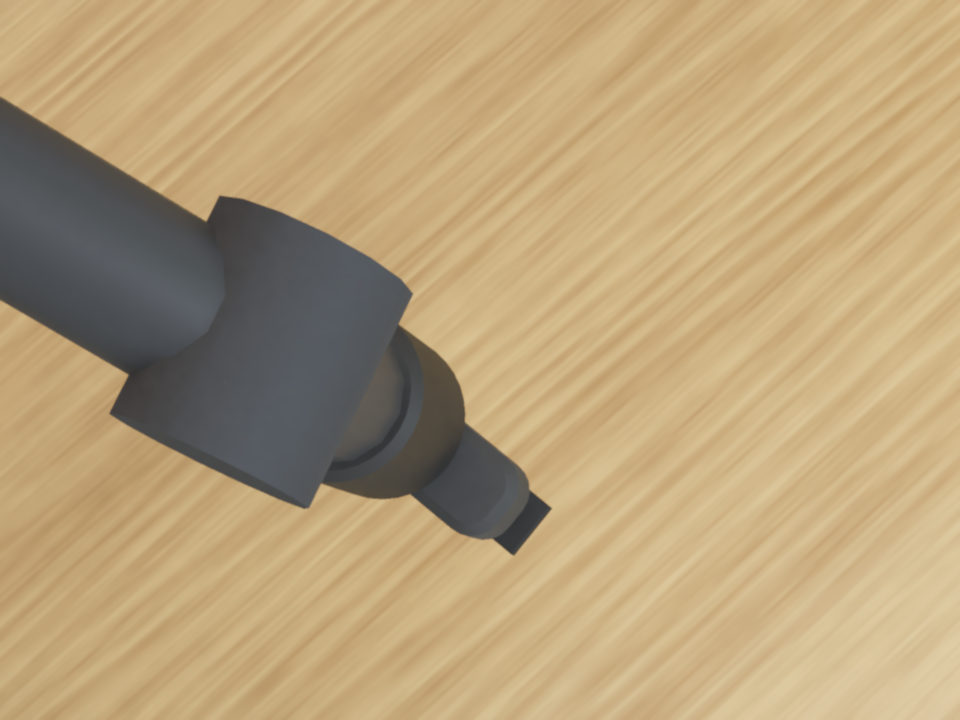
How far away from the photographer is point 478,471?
2.087 ft

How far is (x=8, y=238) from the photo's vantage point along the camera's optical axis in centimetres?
47.2

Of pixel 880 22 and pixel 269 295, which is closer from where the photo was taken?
pixel 269 295

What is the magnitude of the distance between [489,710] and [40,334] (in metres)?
0.24

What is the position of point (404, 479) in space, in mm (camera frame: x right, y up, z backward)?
(-22, -34, -606)

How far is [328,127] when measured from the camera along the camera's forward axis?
899 mm

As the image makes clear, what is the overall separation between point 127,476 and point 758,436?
0.863 feet

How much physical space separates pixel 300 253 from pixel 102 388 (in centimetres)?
41.4

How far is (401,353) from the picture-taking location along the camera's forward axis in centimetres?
57.3

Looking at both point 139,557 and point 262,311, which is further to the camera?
point 139,557

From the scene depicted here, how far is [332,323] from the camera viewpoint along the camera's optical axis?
486 mm

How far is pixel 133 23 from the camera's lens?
90.7cm

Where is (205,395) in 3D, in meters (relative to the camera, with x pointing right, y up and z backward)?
(-0.062, -0.008, -0.478)

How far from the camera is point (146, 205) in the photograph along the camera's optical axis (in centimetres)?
48.5

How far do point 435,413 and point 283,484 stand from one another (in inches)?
4.41

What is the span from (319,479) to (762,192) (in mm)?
437

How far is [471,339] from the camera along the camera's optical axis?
883 mm

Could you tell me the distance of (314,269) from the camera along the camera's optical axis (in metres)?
0.48

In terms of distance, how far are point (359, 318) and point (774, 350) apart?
1.379ft

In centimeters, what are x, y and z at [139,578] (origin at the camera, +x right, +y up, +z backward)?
(-14.0, -9.0, -86.6)

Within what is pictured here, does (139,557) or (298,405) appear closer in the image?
(298,405)
